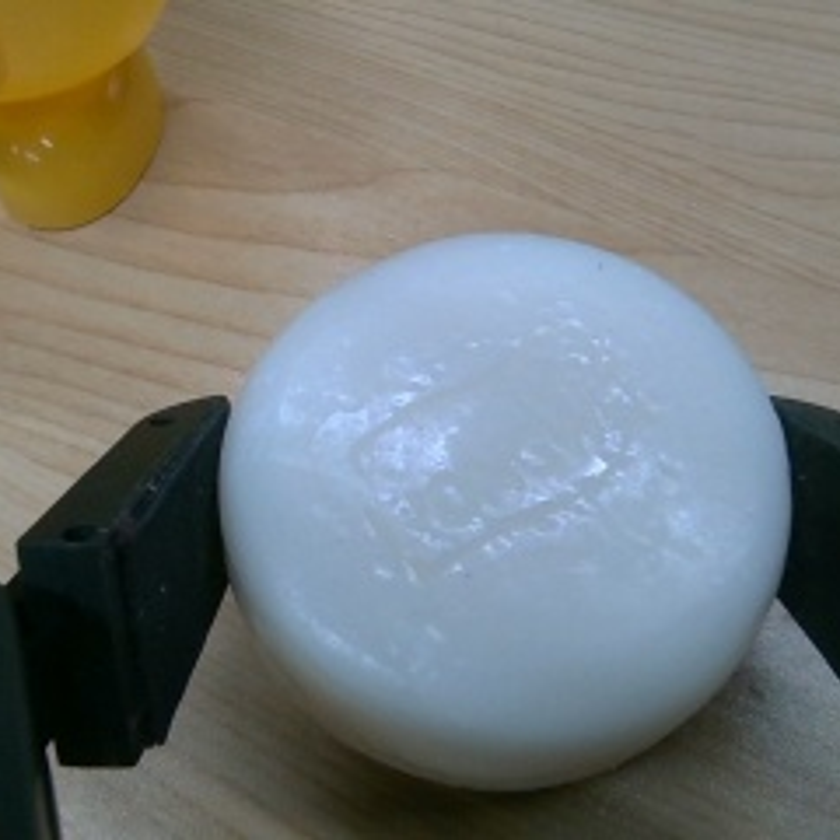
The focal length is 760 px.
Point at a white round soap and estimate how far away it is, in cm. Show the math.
Location: (505, 491)
Endpoints: (289, 677), (724, 335)
Span in the image = √((724 − 289)² + (677 − 335)²) = 553 px
True span ≈ 5.8 cm
Distance from the camera = focal length × true span ÷ span in the image = 760 × 5.8 ÷ 553 = 8.0 cm
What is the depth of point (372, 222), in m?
0.147
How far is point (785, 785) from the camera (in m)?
0.098
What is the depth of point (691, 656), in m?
0.070
